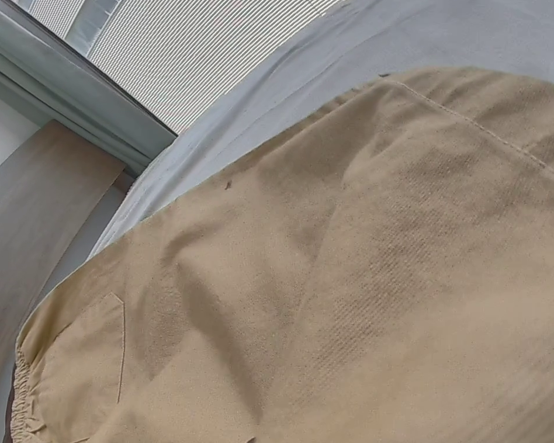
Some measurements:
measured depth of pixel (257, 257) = 145 mm
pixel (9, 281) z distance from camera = 734 mm
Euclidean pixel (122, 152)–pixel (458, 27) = 1288 mm
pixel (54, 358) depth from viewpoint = 232 mm
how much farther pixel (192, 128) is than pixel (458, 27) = 796 mm
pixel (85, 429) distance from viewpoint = 163 mm
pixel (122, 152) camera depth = 1206 mm
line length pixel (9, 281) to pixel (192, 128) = 761 mm
